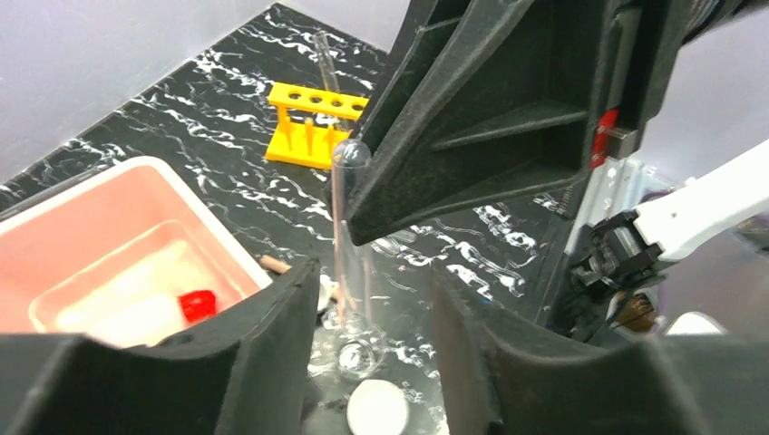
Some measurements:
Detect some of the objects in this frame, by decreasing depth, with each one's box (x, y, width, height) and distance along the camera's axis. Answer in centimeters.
1. yellow test tube rack: [265, 82, 103, 87], 63.2 cm
2. white round lid: [317, 274, 19, 40], 49.4 cm
3. pink plastic bin: [0, 157, 271, 190], 46.6 cm
4. white round lid: [346, 380, 63, 55], 43.6 cm

